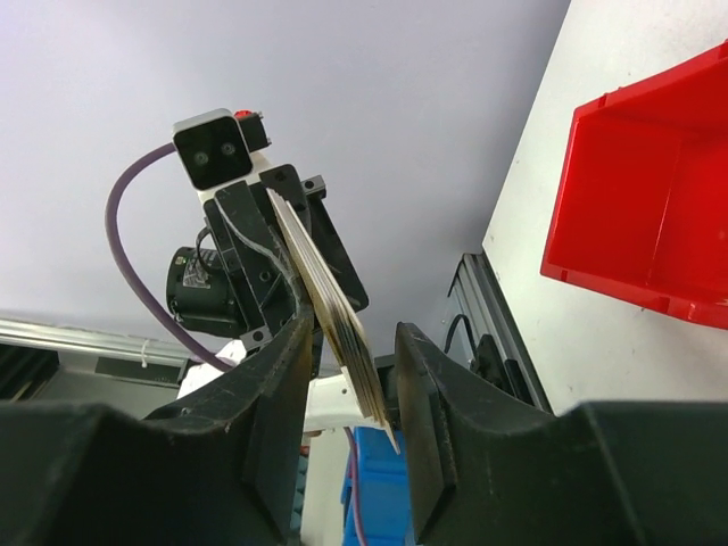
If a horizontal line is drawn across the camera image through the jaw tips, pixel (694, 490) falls below it.
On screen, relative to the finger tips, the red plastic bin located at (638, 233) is higher.
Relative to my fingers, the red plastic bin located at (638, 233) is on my right.
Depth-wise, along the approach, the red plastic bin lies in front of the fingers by 13cm.
